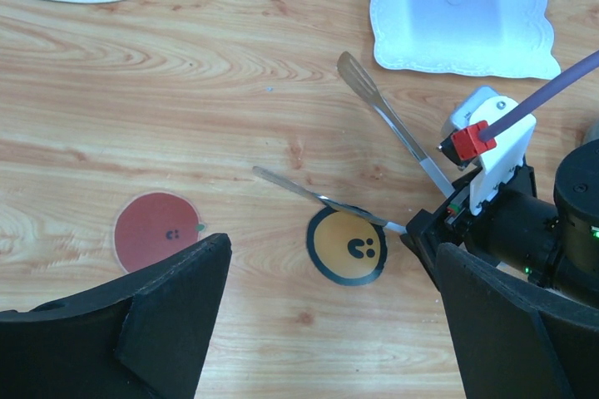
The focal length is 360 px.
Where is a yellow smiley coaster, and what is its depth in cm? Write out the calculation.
Position in the image: (346, 241)
Endpoints: (307, 236), (384, 262)
Apparent size = sqrt((384 - 307)^2 + (262 - 236)^2) = 81 px
Actual size: about 8.7 cm
Depth = focal length * actual size / apparent size = 360 * 8.7 / 81 = 38.7 cm
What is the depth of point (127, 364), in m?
0.077
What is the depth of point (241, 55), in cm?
39.7
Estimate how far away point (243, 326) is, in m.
0.347
